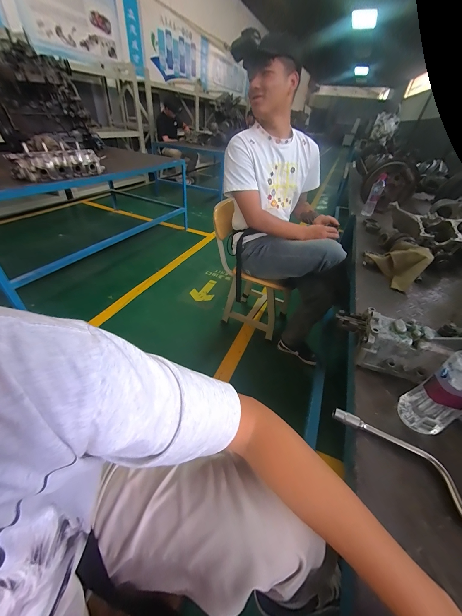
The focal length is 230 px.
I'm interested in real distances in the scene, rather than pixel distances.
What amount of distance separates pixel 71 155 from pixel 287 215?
1.371m

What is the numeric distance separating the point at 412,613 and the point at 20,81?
231.7cm

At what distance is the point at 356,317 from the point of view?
1.687 feet

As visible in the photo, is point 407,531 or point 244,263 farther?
point 244,263

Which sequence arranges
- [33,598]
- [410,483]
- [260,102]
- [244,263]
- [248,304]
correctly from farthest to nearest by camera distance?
[248,304]
[244,263]
[260,102]
[410,483]
[33,598]

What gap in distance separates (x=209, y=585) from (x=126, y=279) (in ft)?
6.828

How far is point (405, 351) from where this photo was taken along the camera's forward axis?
464 mm

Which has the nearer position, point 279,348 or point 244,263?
point 244,263

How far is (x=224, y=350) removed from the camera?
56.69 inches

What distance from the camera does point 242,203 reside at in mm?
1021

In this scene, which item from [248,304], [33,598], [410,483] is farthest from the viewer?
[248,304]

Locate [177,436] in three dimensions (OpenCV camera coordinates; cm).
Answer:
(-4.6, 11.2, 20.3)

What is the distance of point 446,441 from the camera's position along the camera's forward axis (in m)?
0.390

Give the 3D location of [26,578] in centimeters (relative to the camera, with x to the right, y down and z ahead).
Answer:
(-13.1, 17.4, 14.9)

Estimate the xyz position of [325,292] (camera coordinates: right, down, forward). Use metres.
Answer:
(0.473, -0.080, 1.165)

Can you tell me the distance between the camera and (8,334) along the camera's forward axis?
0.129m

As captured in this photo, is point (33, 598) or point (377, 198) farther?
point (377, 198)

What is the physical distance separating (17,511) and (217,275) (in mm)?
1991

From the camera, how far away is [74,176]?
1.474 m

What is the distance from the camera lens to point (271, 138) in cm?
93.1

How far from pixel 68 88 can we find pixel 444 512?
229.3cm

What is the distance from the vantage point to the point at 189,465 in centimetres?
32.5

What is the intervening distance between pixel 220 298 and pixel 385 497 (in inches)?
61.13
